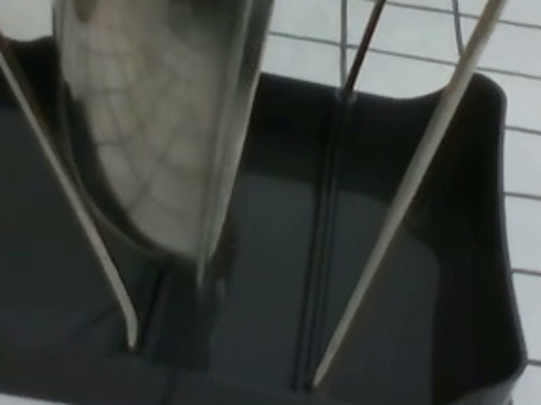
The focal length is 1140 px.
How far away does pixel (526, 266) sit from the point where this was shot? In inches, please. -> 15.9 in
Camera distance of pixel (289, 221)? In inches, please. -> 15.6 in
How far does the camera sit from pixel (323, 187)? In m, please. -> 0.412 m
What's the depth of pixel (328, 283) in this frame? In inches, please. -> 14.8 in
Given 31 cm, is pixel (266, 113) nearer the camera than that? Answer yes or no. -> no
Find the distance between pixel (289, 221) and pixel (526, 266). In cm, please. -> 8.6 cm
